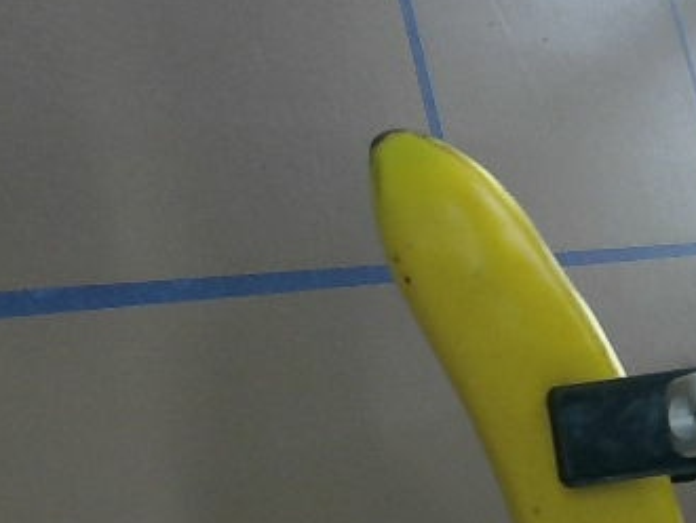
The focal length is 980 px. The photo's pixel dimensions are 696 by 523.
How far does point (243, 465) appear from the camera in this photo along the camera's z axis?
1.392 ft

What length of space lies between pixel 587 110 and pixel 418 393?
315 millimetres

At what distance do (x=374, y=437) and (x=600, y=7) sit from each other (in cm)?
46.2

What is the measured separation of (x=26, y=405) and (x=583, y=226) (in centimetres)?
42.9

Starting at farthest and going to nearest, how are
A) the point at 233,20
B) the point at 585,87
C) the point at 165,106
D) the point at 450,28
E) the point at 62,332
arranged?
the point at 585,87 > the point at 450,28 > the point at 233,20 > the point at 165,106 > the point at 62,332

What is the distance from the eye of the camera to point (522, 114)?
661 millimetres

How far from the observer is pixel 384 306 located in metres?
0.52

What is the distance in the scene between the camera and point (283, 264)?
47.4cm

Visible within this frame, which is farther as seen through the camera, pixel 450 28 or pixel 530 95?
pixel 530 95

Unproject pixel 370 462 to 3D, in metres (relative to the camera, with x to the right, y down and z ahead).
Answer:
(0.011, 0.099, 0.477)

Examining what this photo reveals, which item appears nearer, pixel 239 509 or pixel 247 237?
pixel 239 509

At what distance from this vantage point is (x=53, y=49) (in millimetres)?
418

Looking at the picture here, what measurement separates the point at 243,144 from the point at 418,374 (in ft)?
0.50

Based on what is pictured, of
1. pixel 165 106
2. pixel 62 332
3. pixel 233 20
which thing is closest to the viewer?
pixel 62 332

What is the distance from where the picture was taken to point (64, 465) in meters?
0.37

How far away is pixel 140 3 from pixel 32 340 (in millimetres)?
170

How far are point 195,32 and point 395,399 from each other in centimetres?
20.5

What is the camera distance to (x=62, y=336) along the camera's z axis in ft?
1.26

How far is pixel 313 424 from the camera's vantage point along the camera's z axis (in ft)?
1.50

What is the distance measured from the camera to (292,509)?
0.44 meters

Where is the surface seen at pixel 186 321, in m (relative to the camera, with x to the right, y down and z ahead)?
(-0.069, 0.026, 0.426)

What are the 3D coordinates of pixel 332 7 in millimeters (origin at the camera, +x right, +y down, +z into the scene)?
(-8, -140, 551)

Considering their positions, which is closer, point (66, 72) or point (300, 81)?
point (66, 72)
